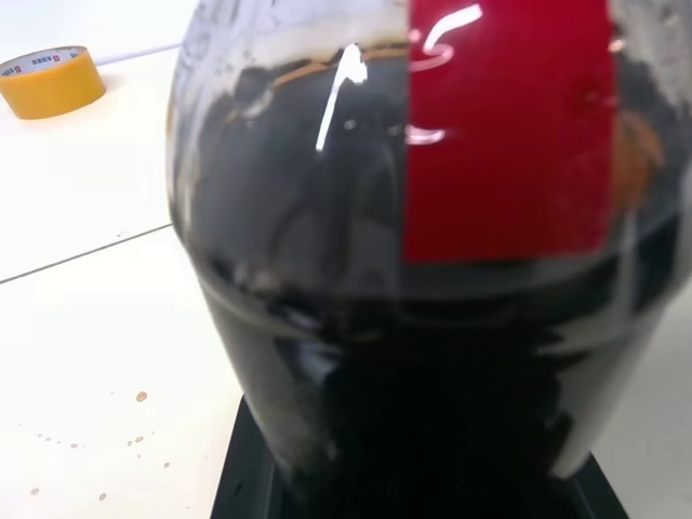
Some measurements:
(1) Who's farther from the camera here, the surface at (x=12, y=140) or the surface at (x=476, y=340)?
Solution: It's the surface at (x=12, y=140).
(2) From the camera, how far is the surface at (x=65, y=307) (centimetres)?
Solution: I'd say 20.9 centimeters.
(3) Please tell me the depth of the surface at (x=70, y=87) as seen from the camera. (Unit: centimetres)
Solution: Maybe 41.4 centimeters.
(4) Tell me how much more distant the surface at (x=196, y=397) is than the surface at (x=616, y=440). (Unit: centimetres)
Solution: 2.7 centimeters.
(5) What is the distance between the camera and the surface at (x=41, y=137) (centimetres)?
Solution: Depth: 37.7 centimeters.
